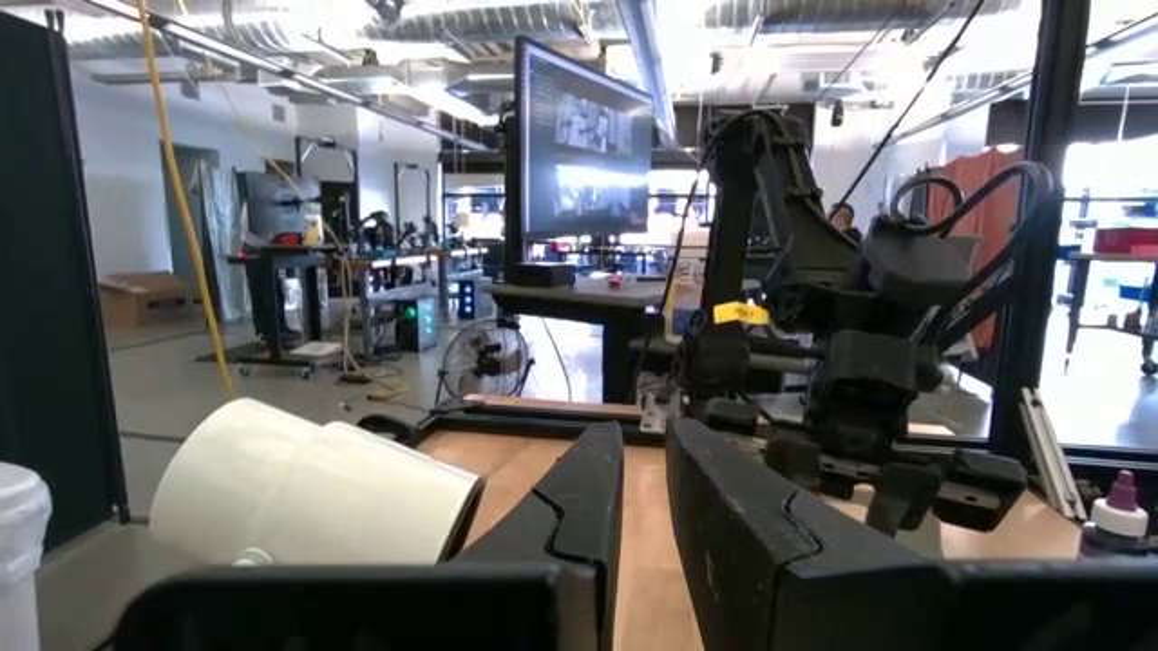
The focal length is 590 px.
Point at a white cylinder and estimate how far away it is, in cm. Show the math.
Location: (308, 494)
Endpoints: (170, 466), (456, 538)
Span in pixels = sqrt((456 - 170)^2 + (538 - 466)^2) = 295 px
Real span ≈ 15.2 cm
Depth = focal length * real span / span in pixels = 590 * 15.2 / 295 = 30.4 cm
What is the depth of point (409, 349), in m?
4.658
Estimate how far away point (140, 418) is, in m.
3.209
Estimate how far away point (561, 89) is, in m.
1.344
